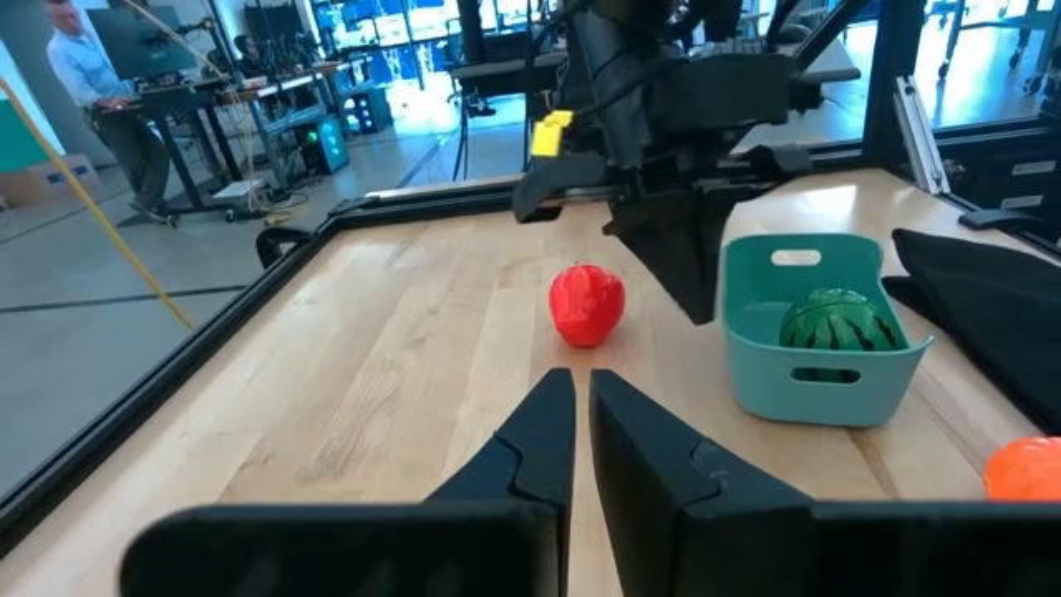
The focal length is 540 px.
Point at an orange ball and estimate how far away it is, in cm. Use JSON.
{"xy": [1022, 471], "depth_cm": 23.0}
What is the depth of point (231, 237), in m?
3.904
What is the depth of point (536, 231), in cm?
65.8
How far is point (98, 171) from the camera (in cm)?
521.0
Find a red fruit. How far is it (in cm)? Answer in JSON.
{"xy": [587, 292], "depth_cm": 40.7}
